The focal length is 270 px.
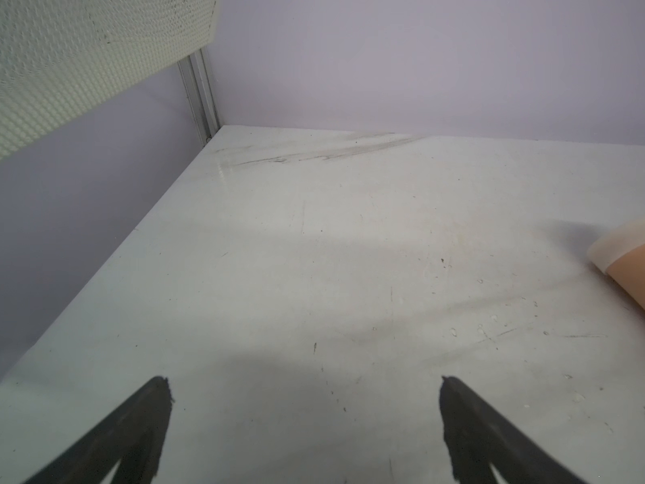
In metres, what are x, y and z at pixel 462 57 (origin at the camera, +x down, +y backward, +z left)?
(-0.217, -0.350, -0.175)

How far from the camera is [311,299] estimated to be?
213 millimetres

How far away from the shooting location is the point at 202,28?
0.20 meters

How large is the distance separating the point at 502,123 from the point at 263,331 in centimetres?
41.2

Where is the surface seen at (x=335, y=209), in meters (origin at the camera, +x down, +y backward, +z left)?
(-0.032, -0.285, -0.012)

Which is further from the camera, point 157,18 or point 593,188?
point 593,188

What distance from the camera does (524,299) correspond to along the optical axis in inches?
8.42

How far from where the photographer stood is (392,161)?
0.35 m

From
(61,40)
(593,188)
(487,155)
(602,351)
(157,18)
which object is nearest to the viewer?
(61,40)

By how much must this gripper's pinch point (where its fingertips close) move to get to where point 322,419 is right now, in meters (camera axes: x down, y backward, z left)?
(0.047, -0.064, -0.005)

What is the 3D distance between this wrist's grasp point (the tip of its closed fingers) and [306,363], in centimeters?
9.0

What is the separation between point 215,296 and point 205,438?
3.61 inches

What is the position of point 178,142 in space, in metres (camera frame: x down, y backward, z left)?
(-0.136, -0.385, 0.212)

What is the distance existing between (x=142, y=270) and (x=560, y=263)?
35.8 cm

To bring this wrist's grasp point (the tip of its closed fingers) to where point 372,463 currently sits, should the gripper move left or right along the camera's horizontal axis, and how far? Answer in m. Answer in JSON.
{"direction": "right", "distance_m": 0.031}

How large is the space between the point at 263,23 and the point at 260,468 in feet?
1.47

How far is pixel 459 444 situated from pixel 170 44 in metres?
0.25

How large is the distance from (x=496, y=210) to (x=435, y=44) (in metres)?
0.21

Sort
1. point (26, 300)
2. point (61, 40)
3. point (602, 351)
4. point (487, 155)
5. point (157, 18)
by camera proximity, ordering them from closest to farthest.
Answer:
point (61, 40) < point (157, 18) < point (602, 351) < point (26, 300) < point (487, 155)

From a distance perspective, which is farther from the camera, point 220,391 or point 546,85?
point 546,85

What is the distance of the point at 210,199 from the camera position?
300 mm

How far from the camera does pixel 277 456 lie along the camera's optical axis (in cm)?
14.8

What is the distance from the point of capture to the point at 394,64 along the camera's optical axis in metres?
0.37

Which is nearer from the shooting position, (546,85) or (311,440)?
(311,440)

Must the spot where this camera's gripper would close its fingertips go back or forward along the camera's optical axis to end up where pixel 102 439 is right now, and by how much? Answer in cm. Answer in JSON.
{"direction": "back", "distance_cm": 3.1}

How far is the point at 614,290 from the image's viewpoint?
218 mm

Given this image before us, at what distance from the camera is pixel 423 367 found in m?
0.18
